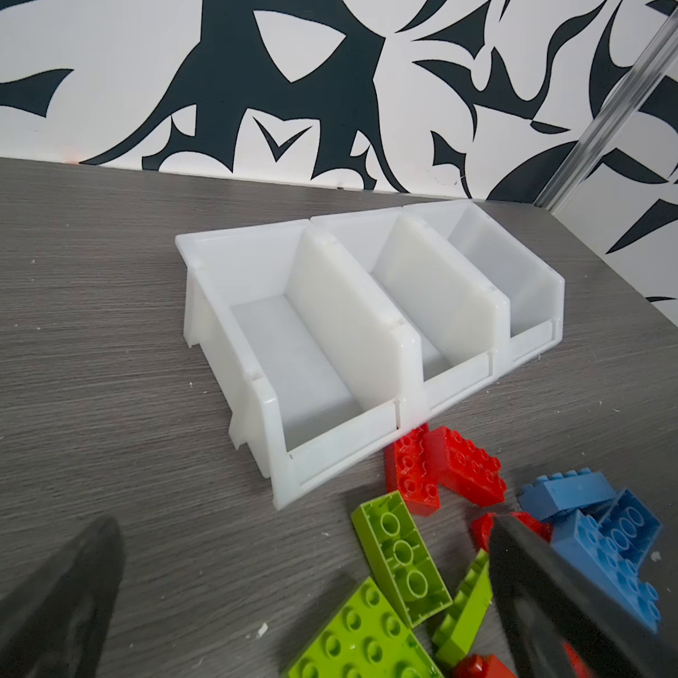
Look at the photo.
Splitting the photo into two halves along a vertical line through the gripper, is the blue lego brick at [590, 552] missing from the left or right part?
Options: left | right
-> left
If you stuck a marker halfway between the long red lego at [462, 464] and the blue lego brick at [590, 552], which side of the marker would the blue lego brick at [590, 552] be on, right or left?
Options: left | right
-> right
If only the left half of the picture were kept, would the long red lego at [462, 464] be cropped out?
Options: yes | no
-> yes
